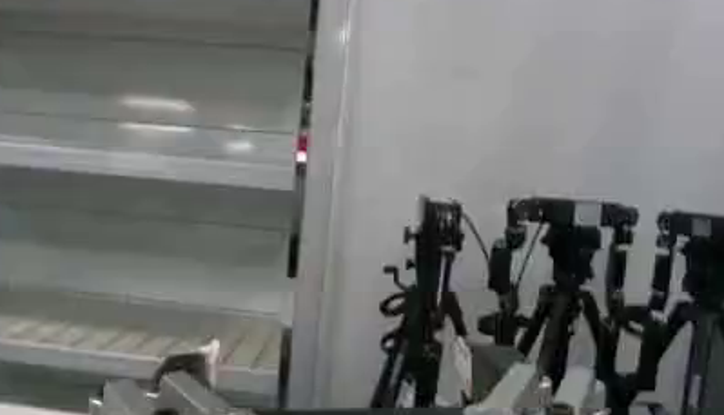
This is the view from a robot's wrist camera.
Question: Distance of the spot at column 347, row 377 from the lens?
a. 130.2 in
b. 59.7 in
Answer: b.

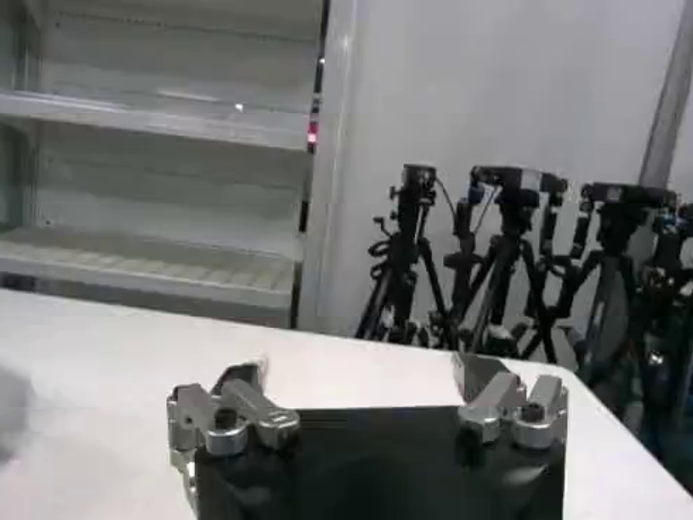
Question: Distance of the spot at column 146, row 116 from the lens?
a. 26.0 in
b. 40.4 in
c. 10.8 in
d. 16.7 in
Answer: b.

